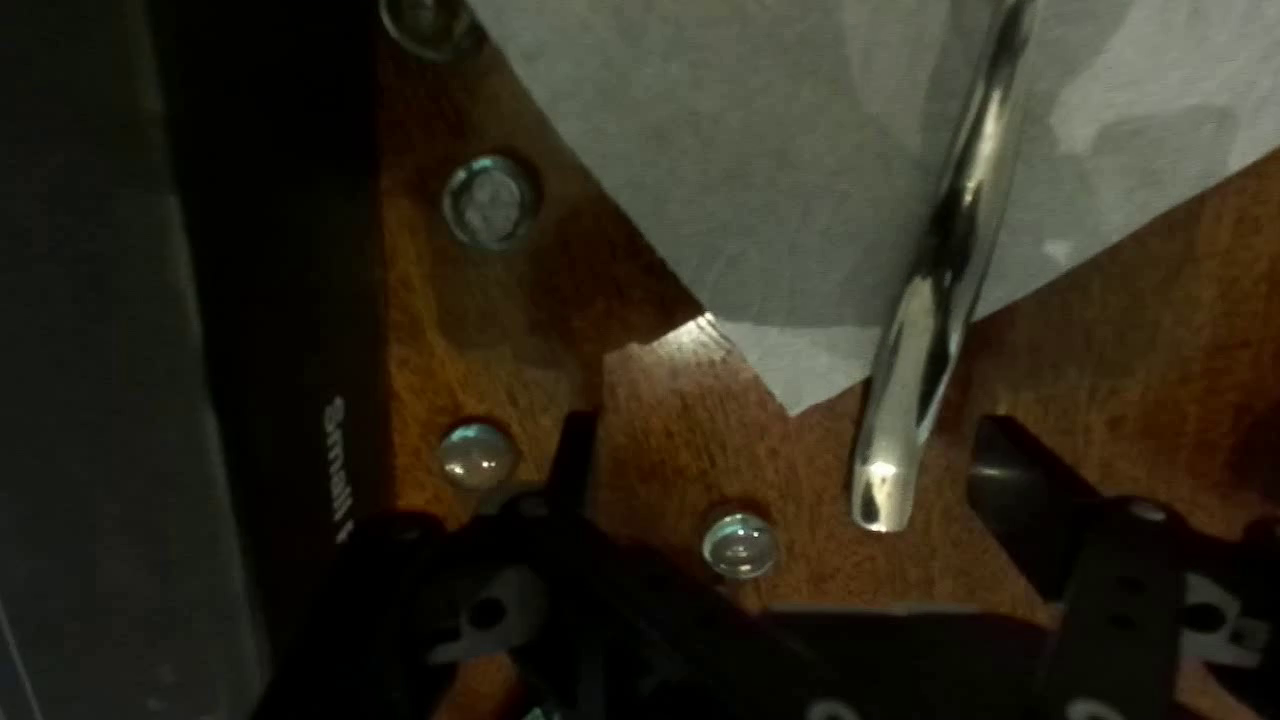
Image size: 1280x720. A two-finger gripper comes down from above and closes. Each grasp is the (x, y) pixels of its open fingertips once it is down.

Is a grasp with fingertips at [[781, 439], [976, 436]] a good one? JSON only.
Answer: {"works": true}

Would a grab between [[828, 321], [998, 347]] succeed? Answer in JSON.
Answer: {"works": true}

